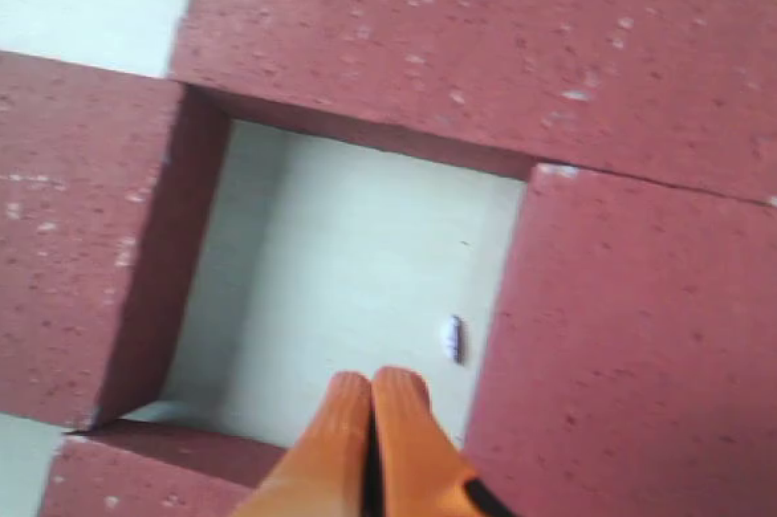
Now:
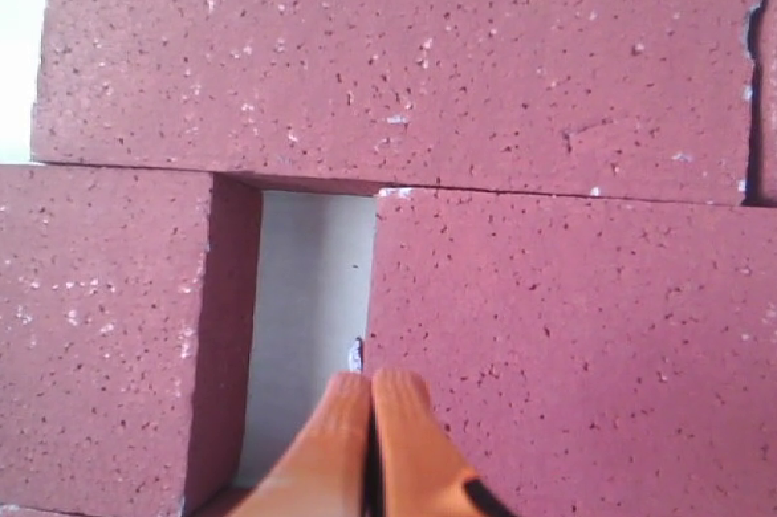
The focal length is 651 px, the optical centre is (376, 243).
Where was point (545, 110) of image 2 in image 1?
[739, 111]
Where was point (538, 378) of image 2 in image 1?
[680, 383]
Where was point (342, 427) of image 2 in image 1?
on the gripper
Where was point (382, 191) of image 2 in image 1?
[542, 166]
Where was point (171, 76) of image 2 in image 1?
[339, 14]
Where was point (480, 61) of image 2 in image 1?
[676, 49]
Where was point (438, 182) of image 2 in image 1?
[607, 166]
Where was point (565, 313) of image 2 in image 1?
[721, 323]
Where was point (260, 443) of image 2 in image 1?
hidden
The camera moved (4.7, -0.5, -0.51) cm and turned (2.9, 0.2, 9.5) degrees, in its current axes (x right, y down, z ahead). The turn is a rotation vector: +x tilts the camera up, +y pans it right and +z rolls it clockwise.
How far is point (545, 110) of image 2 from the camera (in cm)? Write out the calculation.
Match in image 1: (739, 111)
Lens distortion: small
Without the rotation = (739, 111) rotated by (-2.9, -0.2, -9.5) degrees = (708, 88)
Parallax in x = 708 - 545 = 163 px
Pixels from centre = 708 - 376 = 332 px
Depth = (focal length * move right - pixels from centre * move ahead) / parallax = (651 * 4.7 - 332 * (-0.51)) / 163 = (3059.7 - (-169.32)) / 163 = 3229.02 / 163 = 19.8 cm
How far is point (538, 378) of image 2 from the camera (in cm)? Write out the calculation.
Match in image 1: (680, 383)
Lens distortion: small
Without the rotation = (680, 383) rotated by (-2.9, -0.2, -9.5) degrees = (702, 365)
Parallax in x = 702 - 538 = 164 px
Pixels from centre = 702 - 376 = 326 px
Depth = (focal length * move right - pixels from centre * move ahead) / parallax = (651 * 4.7 - 326 * (-0.51)) / 164 = (3059.7 - (-166.26)) / 164 = 3225.96 / 164 = 19.7 cm
